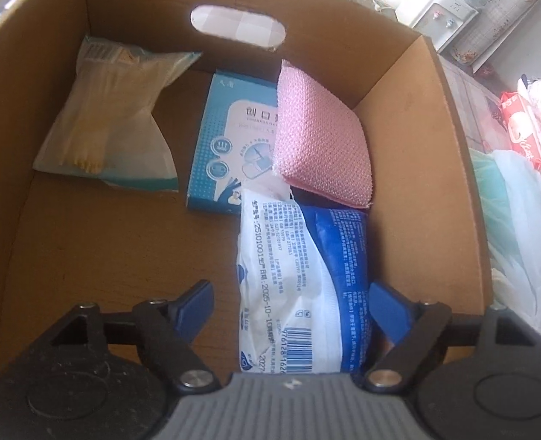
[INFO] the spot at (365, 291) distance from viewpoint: 17.6 cm
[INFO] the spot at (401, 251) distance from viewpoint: 19.0 cm
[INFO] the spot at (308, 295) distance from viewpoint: 17.1 cm
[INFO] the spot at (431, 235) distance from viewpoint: 16.9 cm
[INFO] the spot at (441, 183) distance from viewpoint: 16.7 cm
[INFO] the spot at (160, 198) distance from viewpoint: 20.9 cm
